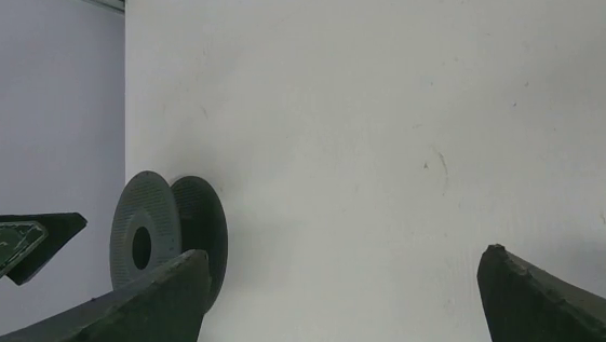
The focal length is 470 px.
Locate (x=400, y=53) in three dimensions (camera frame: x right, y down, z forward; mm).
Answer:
(88, -107, 421)

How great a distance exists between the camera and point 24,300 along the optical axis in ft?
2.439

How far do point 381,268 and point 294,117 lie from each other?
0.658 feet

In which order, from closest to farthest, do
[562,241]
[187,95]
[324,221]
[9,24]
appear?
[562,241] < [324,221] < [187,95] < [9,24]

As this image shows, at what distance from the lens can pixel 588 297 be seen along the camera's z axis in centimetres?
9.3

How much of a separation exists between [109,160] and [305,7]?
1.682ft

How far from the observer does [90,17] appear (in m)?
0.899

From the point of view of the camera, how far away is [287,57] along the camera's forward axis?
538 millimetres

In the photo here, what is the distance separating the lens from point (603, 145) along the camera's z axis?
11.33 inches

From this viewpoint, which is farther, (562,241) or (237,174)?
(237,174)

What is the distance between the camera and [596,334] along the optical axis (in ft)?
0.244

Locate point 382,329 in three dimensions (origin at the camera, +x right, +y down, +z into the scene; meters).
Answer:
(0.070, 0.140, 0.401)

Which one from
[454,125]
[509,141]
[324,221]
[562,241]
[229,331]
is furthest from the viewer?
[229,331]

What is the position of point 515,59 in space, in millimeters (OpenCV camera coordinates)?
(159, -84, 340)

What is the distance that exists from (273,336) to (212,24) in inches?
16.83

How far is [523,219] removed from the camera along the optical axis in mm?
321

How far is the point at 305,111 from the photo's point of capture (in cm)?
50.7

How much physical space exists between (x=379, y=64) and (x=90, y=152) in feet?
1.992

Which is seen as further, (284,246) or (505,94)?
(284,246)

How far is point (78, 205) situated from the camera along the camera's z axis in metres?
0.821

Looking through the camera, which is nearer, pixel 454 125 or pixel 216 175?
pixel 454 125

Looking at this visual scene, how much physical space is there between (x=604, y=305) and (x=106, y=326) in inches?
3.85

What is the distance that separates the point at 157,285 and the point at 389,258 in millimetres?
317
